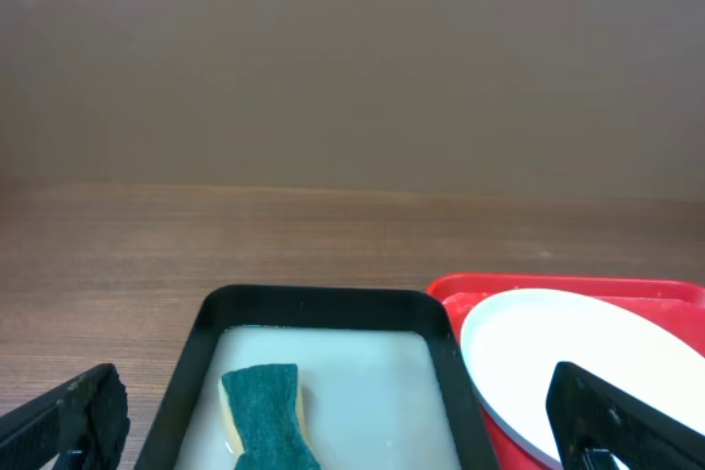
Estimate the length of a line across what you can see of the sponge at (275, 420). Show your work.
Real size ≈ 4.7 cm
Endpoints: (227, 431), (302, 414)
Size in the image = sqrt((302 - 227)^2 + (431 - 414)^2) = 77 px
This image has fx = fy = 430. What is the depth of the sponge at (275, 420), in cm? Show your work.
Distance from the camera = focal length * real size / size in the image = 430 * 4.7 / 77 = 26.2 cm
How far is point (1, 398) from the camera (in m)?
0.289
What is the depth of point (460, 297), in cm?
40.4
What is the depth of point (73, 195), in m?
0.577
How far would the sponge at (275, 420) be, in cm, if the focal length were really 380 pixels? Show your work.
Distance from the camera = focal length * real size / size in the image = 380 * 4.7 / 77 = 23.2 cm
